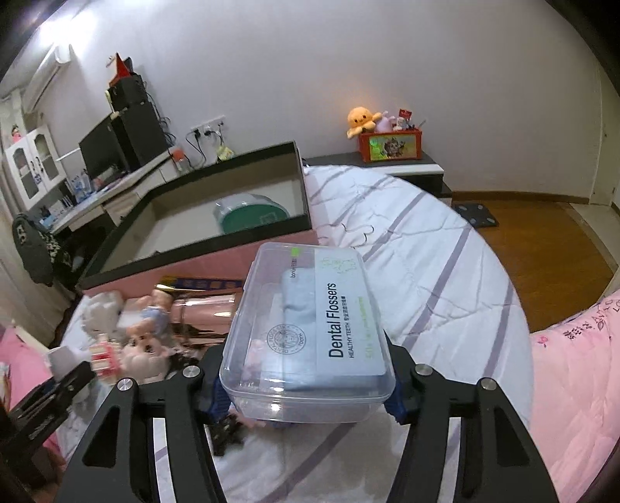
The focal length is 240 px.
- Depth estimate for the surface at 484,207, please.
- Approximately 1282 mm
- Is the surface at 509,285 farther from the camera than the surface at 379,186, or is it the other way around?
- The surface at 379,186
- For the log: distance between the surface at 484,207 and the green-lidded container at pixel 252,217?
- Approximately 1719 mm
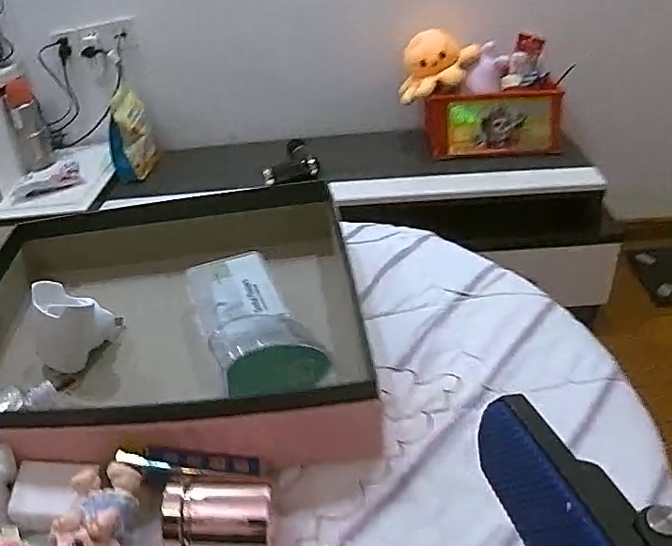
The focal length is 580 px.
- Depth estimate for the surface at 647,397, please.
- Approximately 1191 mm
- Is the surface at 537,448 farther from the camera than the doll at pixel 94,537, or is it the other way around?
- The doll at pixel 94,537
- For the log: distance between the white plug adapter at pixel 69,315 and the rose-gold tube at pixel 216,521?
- Approximately 184 mm
